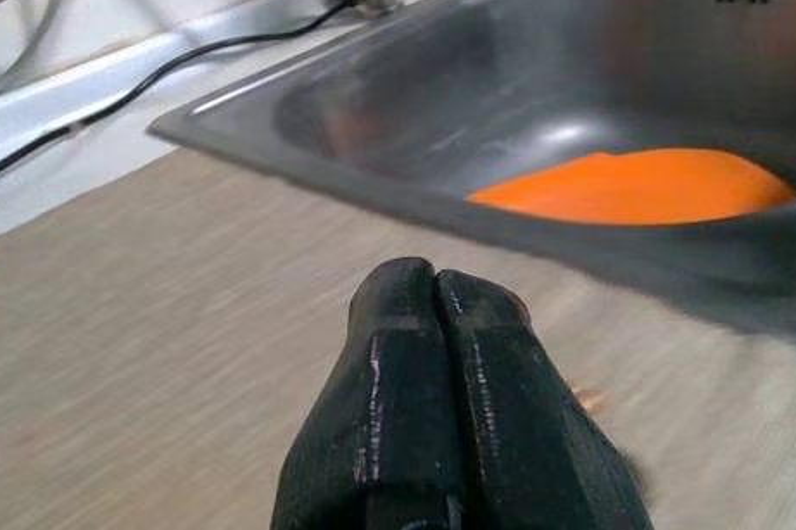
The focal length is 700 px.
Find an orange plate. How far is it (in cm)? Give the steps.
Pixel: (663, 187)
Edges: (489, 187), (791, 187)
Span in pixels = 791 - 489 = 302 px
Physical span ≈ 23.0 cm
Depth = focal length × physical span / span in pixels = 700 × 23.0 / 302 = 53.3 cm
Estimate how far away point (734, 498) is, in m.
0.170
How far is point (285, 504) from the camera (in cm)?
6.3
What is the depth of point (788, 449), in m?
0.178
